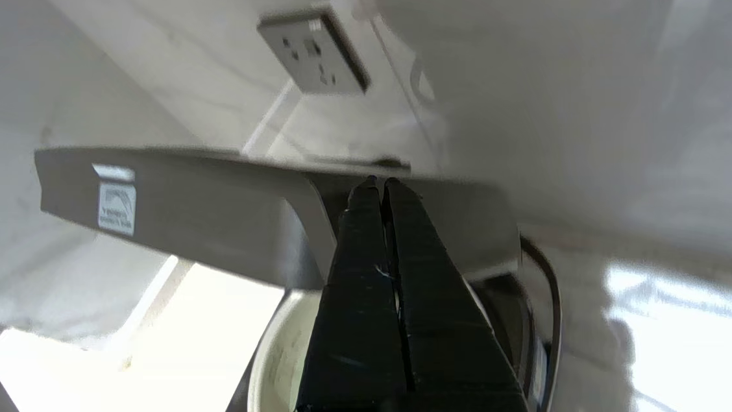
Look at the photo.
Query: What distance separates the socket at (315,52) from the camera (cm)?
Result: 44.3
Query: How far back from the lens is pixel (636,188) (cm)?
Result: 41.0
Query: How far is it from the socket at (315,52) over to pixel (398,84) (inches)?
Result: 3.7
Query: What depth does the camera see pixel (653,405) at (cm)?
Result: 38.7
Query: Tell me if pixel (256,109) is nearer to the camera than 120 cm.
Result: Yes
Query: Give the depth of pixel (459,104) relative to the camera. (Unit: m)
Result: 0.421
